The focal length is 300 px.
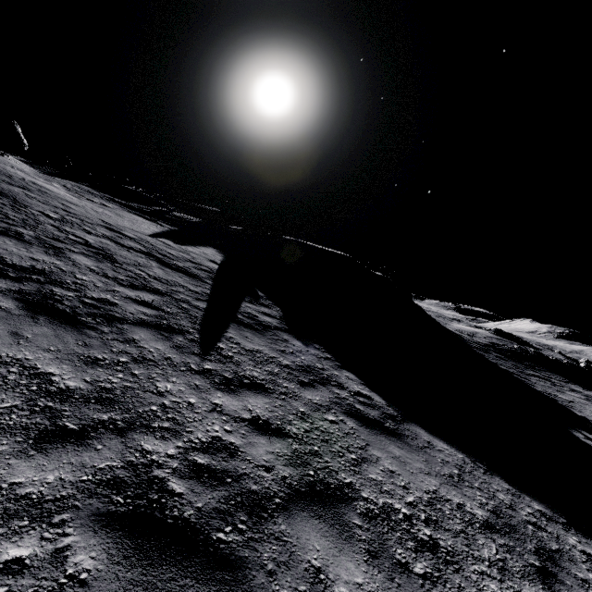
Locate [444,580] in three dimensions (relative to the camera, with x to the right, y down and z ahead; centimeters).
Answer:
(153, 294, 305)

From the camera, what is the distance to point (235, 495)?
3.00 metres

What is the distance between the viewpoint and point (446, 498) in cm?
439

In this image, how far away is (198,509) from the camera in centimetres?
271

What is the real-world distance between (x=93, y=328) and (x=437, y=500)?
5.87 m

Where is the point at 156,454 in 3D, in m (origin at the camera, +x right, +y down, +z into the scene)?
(-1.45, 1.65, 3.08)

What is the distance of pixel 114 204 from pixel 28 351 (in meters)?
21.9

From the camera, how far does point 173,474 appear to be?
2934 millimetres

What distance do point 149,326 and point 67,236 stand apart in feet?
19.6

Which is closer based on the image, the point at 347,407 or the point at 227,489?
the point at 227,489

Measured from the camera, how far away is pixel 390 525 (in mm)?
3453

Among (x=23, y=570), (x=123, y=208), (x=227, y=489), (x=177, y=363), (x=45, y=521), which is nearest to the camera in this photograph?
(x=23, y=570)

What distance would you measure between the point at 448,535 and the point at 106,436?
4189 millimetres

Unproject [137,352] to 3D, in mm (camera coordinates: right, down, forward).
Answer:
(-2514, 902, 4691)

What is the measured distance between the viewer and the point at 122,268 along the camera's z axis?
27.2 feet

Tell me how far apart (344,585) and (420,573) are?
98 cm

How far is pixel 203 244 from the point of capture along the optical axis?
64.3 feet

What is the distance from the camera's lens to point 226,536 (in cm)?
258

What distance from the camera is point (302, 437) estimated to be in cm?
436

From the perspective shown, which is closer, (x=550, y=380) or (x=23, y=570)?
(x=23, y=570)

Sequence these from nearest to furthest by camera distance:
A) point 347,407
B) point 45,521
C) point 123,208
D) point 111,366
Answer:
1. point 45,521
2. point 111,366
3. point 347,407
4. point 123,208

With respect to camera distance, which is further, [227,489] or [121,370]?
[121,370]

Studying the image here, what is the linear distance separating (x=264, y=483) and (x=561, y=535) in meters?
5.07
